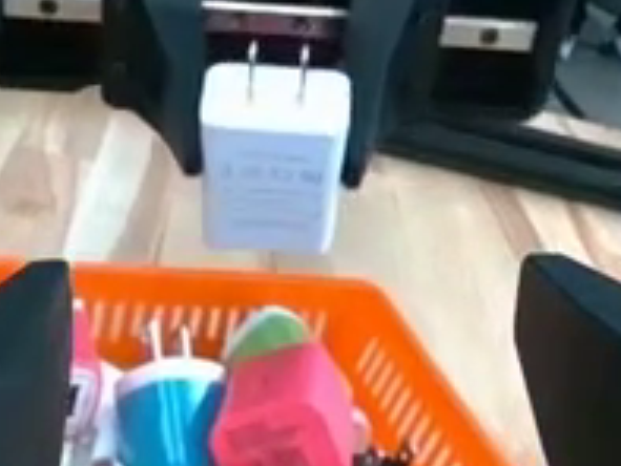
Prompt: Could you figure out which of pixel <310, 294> and pixel <36, 45> is farther away?
[1] pixel <310, 294>
[2] pixel <36, 45>
Response: [1] pixel <310, 294>

Prompt: Say the depth of pixel <14, 64>.
[1] 87 millimetres
[2] 329 millimetres
[3] 639 millimetres
[4] 169 millimetres
Response: [2] 329 millimetres

Prompt: What distance is pixel <118, 369> from the camera at?
[1] 483 millimetres
[2] 328 millimetres
Response: [2] 328 millimetres

Prompt: Looking at this photo, what's the depth of pixel <338, 29>?
[1] 1098 millimetres
[2] 592 millimetres
[3] 320 millimetres
[4] 173 millimetres
Response: [3] 320 millimetres

Prompt: Between pixel <338, 29> and pixel <36, 45>, how far is it?
[1] 98 millimetres
[2] 160 millimetres
Response: [1] 98 millimetres

